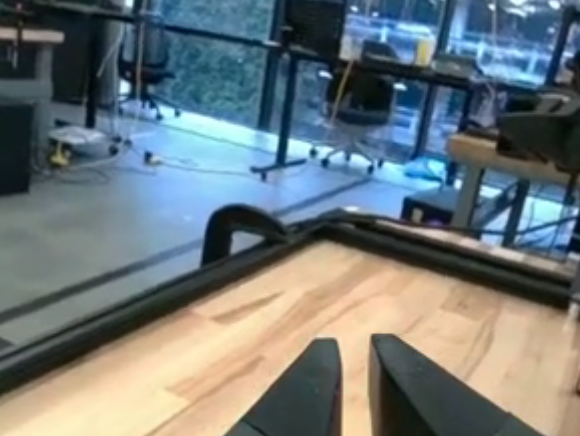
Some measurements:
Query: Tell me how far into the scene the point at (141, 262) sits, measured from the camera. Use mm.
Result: approx. 2910 mm
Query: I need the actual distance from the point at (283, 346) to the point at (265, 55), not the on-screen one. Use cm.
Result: approx. 490.9 cm
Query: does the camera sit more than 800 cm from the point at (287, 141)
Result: nope
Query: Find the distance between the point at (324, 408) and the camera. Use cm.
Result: approx. 7.5 cm
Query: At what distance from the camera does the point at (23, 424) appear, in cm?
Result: approx. 39.6 cm
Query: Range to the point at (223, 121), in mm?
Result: approx. 5494 mm
